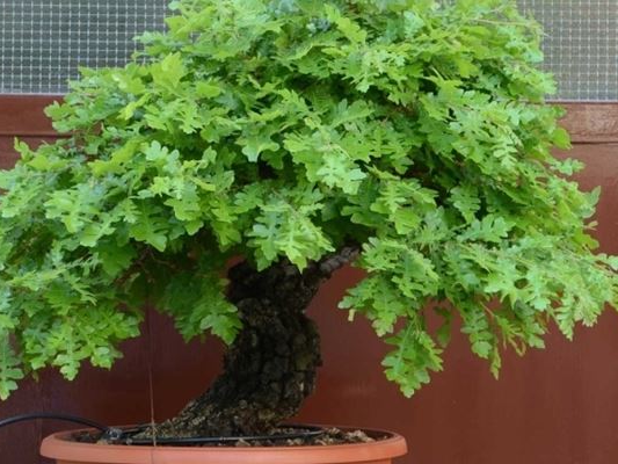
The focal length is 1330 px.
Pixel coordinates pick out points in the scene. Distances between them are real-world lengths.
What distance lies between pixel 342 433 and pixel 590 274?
69 cm

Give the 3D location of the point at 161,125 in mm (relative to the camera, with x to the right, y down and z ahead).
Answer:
(-249, -180, 2244)

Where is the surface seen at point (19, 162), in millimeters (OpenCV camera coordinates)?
(-552, -132, 2515)

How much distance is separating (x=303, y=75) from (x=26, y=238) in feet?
1.96

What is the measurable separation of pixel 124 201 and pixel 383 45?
53 cm

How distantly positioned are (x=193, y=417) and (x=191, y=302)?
0.36 metres

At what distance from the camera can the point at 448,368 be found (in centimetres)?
331

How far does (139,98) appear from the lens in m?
2.38

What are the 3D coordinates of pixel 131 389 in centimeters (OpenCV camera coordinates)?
(-43, 38, 323)

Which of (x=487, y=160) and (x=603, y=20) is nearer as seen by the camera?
(x=487, y=160)

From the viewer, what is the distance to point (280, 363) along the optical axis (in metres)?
2.68

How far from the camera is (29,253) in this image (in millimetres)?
2471

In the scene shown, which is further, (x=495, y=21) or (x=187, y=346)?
(x=187, y=346)

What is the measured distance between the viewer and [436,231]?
2330mm

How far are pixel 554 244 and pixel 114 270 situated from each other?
794 millimetres

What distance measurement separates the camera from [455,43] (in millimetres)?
2370

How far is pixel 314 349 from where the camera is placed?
2.71 m

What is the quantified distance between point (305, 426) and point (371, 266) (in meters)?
0.74

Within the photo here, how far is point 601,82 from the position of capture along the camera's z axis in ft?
11.2

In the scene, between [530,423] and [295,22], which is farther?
[530,423]

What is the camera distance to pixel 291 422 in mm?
3100
